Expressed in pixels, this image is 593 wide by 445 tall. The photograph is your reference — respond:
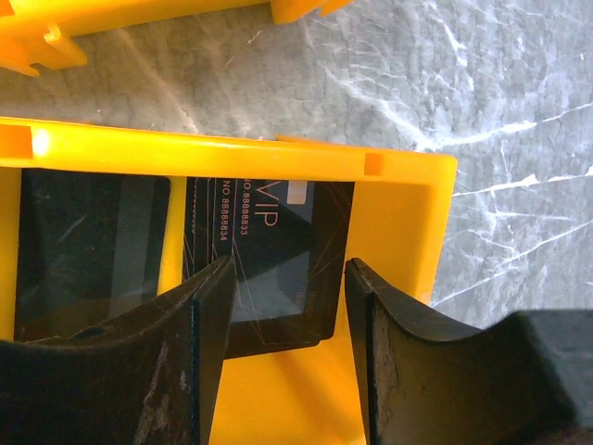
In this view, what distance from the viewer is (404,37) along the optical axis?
19.0cm

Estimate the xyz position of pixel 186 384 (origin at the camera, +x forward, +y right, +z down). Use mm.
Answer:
(89, -29, 41)

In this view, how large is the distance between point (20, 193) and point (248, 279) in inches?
3.81

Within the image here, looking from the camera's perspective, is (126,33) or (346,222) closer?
(126,33)

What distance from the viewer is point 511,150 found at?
0.244 m

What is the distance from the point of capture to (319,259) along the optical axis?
0.178 m

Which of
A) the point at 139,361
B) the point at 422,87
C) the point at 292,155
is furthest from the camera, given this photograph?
the point at 422,87

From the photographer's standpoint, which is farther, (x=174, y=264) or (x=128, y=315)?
(x=174, y=264)

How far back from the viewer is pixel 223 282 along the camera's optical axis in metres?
0.125

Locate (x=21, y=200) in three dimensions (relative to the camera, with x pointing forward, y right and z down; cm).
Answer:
(13.7, -10.7, -0.7)

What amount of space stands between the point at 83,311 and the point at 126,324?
0.341 feet

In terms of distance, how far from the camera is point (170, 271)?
16.7 centimetres

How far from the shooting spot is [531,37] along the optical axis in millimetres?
224

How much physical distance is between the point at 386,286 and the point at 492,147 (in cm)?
17.6

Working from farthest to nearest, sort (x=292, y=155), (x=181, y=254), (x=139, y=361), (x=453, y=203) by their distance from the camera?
(x=453, y=203) → (x=181, y=254) → (x=292, y=155) → (x=139, y=361)

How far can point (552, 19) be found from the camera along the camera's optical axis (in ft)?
0.746

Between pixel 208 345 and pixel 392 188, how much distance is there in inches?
3.32

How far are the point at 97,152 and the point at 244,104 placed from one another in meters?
0.096

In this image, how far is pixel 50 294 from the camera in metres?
0.153

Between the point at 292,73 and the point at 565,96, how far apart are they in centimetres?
20.5

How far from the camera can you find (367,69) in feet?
0.611

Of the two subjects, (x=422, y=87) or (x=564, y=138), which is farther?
(x=564, y=138)

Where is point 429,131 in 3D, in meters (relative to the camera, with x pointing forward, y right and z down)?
(0.212, 0.074, -0.052)
